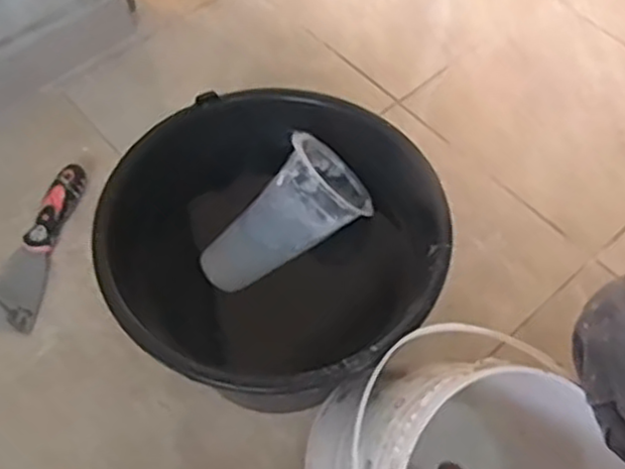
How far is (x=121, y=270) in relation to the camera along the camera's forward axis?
1.847ft

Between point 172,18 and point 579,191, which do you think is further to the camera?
point 172,18

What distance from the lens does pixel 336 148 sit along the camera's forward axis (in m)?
0.665

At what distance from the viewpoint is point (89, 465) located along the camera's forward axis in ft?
2.150

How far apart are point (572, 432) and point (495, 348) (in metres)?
0.187

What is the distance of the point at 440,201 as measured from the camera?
1.944ft

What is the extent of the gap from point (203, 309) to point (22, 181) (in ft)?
1.064

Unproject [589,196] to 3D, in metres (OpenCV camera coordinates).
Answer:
(0.308, -0.043, 0.812)

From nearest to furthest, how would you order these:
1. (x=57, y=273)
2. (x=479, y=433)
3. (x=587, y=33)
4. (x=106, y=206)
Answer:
(x=106, y=206)
(x=479, y=433)
(x=57, y=273)
(x=587, y=33)

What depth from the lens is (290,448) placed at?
669 millimetres

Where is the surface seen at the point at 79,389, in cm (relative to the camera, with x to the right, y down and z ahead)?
(-22.0, 14.6, 69.4)

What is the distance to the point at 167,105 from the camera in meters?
0.878

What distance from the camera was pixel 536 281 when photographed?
770 millimetres

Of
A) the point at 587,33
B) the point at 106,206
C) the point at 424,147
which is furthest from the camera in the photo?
the point at 587,33

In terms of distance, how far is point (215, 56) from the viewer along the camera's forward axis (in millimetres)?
920

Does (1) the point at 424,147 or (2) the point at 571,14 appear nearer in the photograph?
(1) the point at 424,147

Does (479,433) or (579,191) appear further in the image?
(579,191)

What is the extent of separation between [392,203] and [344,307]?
10.2 cm

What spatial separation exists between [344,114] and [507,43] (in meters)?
0.392

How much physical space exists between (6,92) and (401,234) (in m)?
0.524

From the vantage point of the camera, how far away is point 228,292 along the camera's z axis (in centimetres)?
65.3

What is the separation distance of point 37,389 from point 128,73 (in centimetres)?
40.2

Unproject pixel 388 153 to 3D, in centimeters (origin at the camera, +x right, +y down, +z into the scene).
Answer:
(6.6, -7.0, 63.6)
